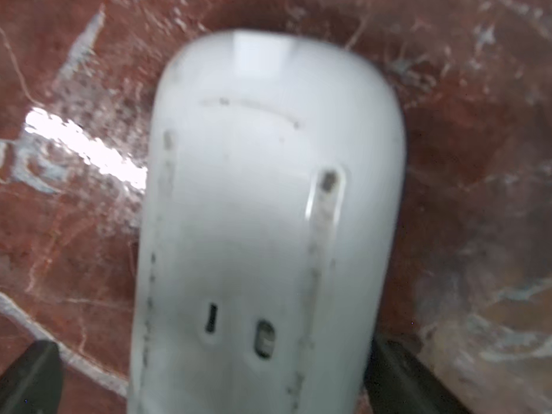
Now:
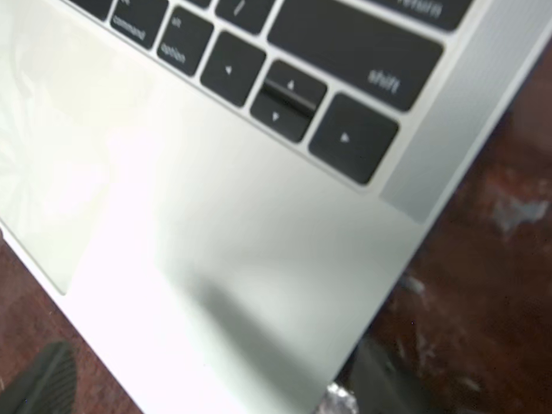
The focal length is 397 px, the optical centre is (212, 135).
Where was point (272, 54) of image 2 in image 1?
out of view
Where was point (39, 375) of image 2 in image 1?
on the gripper
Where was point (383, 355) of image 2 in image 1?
on the gripper
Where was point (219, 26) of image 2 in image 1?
out of view
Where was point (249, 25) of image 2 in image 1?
out of view
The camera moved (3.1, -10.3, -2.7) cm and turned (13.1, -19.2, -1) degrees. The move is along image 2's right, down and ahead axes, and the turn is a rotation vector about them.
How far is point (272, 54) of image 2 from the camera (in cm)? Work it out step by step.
In image 1: out of view, so can't triangulate
Depth by eye ≈ 10.9 cm
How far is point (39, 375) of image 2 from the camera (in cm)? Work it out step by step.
In image 1: it moves with the camera, so can't triangulate
Depth by eye ≈ 8.1 cm
